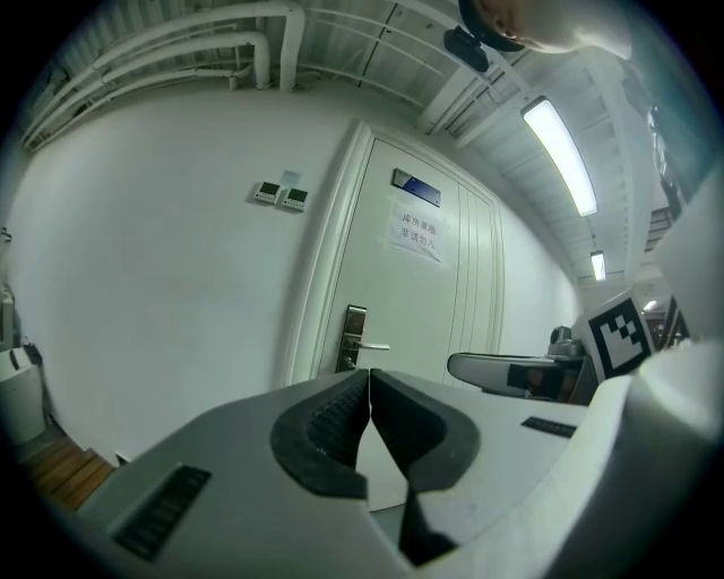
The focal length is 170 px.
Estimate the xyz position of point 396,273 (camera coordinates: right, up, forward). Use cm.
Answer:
(12.7, 5.2, 68.0)

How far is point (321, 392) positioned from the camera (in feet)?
0.244

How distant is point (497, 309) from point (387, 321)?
73.3cm

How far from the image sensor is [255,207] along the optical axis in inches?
20.50

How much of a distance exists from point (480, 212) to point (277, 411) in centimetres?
129.5

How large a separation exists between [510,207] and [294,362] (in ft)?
6.138

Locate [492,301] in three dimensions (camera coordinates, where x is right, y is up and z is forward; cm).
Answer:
(75.4, -9.1, 87.3)

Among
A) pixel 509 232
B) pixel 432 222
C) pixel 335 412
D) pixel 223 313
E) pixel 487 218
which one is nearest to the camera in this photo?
pixel 335 412

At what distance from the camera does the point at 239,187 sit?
504 mm

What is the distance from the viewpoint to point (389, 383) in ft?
0.279

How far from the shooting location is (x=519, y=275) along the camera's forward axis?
3.414ft

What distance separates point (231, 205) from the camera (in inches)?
19.35

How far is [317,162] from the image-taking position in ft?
2.011

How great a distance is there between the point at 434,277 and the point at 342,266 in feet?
1.387

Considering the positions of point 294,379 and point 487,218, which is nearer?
point 294,379

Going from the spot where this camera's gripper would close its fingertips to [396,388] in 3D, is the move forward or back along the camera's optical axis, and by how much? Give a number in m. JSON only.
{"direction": "back", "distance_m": 0.031}

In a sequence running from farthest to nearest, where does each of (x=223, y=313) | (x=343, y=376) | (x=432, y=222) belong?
(x=432, y=222), (x=223, y=313), (x=343, y=376)

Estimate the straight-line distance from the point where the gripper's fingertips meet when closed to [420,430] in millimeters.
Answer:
53

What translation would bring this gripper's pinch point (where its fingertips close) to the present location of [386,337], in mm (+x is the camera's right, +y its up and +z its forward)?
(73, -145, 526)

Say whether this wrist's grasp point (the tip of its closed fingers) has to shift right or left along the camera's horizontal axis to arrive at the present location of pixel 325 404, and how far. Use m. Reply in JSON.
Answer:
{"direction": "left", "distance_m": 0.025}

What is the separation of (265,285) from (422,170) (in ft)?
3.120

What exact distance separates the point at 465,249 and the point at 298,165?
90.2cm

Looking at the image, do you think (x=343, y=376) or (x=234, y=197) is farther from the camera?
(x=234, y=197)

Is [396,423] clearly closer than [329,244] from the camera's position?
Yes

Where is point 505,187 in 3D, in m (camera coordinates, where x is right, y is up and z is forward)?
(1.282, 0.909, 1.174)

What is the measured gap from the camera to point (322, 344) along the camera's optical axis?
558mm

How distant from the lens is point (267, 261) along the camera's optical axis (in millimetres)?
522
